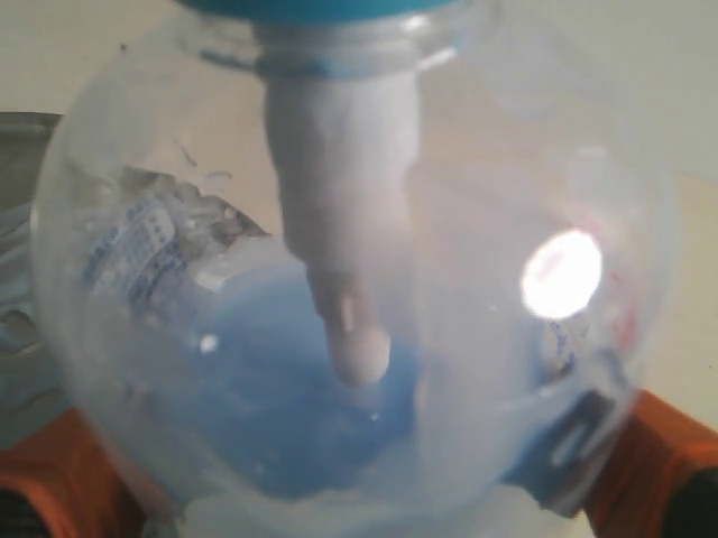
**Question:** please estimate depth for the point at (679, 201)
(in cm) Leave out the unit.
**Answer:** 40.7

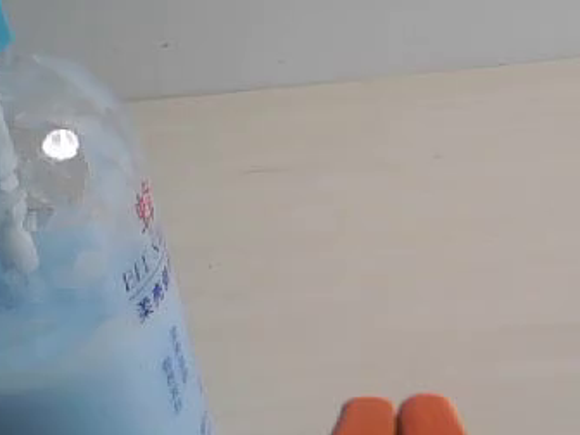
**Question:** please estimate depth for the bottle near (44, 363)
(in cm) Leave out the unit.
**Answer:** 24.8

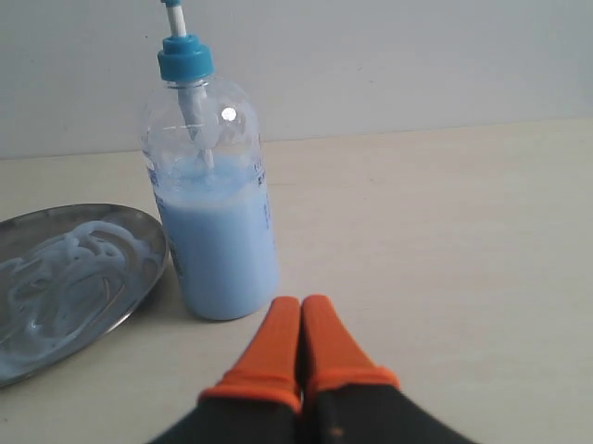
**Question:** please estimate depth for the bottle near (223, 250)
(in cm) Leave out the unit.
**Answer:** 34.0

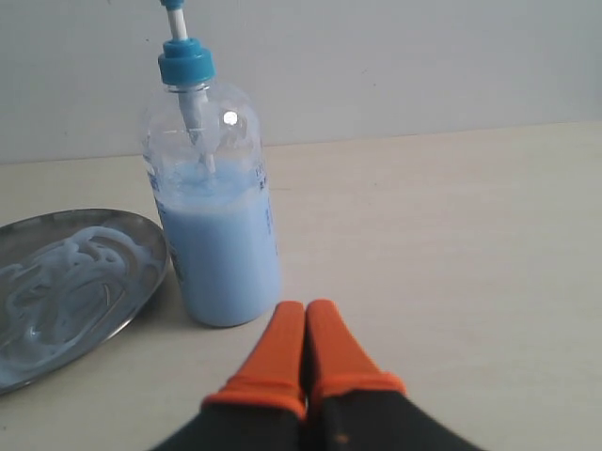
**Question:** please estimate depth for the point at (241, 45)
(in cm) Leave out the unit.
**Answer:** 61.2

